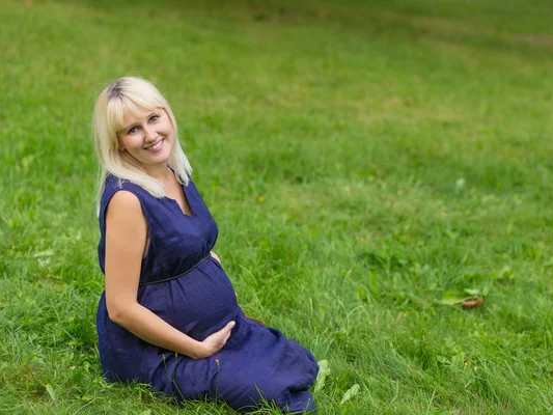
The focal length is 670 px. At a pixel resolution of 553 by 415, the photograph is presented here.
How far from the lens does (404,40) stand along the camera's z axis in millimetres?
14545

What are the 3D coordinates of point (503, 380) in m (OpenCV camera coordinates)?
(1.06, 0.81, 3.16)

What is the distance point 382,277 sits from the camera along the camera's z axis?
4417 millimetres

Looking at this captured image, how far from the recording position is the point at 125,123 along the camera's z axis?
273cm

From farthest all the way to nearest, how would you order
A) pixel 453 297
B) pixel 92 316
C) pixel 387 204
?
1. pixel 387 204
2. pixel 453 297
3. pixel 92 316

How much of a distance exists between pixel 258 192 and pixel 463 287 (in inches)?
79.7

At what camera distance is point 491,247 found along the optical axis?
202 inches

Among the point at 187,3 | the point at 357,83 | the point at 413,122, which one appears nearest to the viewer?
the point at 413,122

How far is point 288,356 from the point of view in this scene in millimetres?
2971

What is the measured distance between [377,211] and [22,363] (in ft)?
10.8

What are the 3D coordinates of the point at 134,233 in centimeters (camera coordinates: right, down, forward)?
(-56, 10, 265)

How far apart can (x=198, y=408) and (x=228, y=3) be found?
551 inches

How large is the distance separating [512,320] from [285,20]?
1206 centimetres

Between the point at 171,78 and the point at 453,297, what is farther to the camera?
the point at 171,78

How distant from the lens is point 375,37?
14436 millimetres

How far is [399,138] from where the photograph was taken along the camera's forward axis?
7686 millimetres

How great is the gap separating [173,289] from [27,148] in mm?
3487

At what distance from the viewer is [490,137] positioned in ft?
27.2

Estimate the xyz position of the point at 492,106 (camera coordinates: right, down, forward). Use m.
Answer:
(3.21, -1.50, 10.03)

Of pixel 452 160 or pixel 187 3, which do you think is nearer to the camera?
pixel 452 160

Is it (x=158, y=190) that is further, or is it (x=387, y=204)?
(x=387, y=204)

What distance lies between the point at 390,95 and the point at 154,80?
3485 mm

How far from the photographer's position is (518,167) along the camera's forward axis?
7.04 meters
